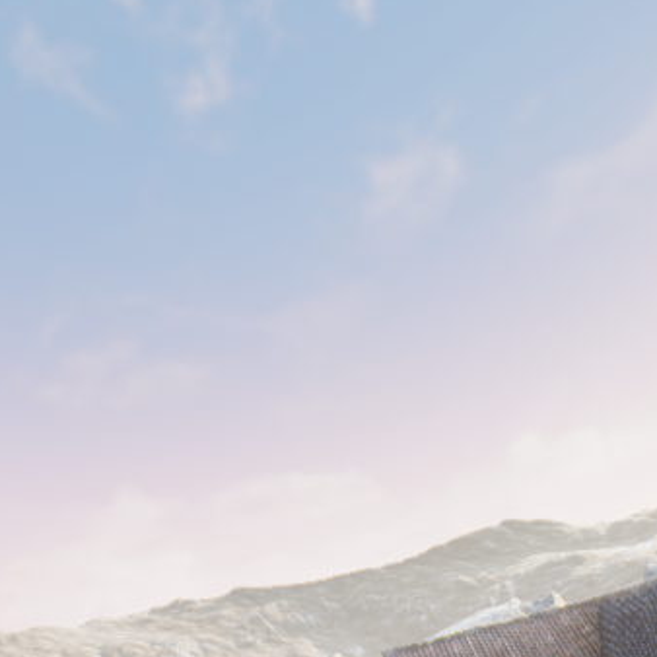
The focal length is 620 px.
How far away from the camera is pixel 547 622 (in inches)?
813

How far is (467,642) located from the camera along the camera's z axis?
20.3m

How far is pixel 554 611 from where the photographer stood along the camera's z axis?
68.9 ft

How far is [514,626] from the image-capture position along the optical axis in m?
20.6

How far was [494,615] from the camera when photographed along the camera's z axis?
38.3 metres

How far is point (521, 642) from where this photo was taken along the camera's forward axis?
1994 cm

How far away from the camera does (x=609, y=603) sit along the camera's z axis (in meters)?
20.0
